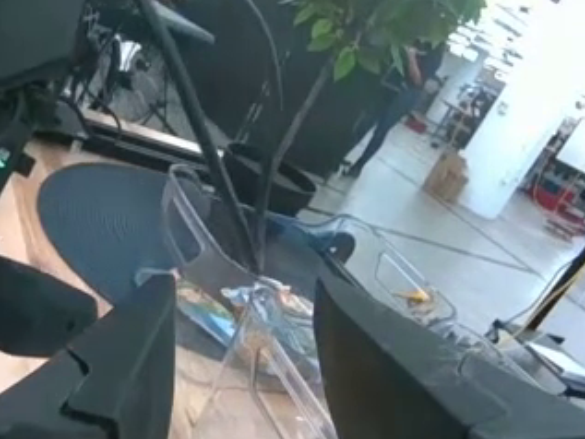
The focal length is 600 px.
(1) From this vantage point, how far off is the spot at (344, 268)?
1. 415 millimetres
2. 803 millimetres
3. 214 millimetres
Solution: 2
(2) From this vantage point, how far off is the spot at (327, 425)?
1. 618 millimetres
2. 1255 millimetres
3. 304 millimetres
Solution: 3
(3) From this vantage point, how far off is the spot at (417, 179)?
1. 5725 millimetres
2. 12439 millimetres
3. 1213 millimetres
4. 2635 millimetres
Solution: 1
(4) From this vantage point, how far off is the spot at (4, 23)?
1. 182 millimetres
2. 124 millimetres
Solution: 1
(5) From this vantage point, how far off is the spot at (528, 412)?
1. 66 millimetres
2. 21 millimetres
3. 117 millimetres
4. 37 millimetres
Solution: 1
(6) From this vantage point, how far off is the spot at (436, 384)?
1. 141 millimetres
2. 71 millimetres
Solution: 2
